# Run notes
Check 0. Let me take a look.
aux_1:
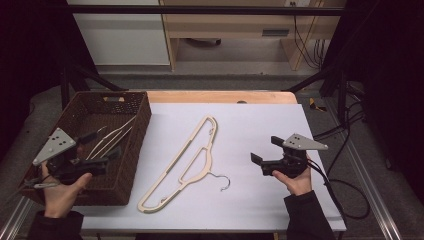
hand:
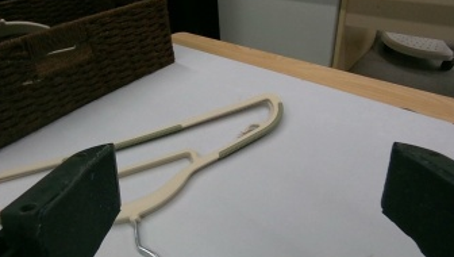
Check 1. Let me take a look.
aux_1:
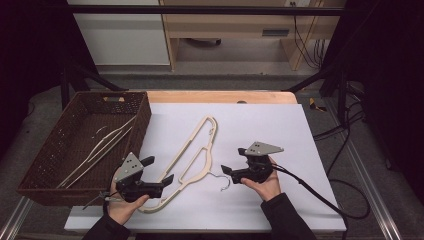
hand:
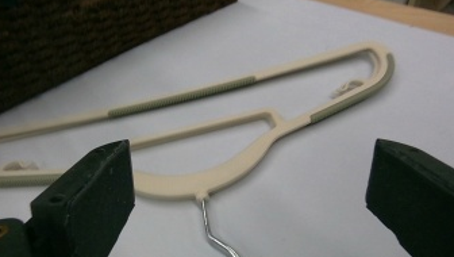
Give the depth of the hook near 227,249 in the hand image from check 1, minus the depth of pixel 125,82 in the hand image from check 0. -30.8 cm
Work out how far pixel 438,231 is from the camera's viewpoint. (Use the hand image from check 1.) Around 7.2 cm
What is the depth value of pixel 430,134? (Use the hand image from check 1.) Around 23.0 cm
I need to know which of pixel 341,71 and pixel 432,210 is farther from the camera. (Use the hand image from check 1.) Pixel 341,71
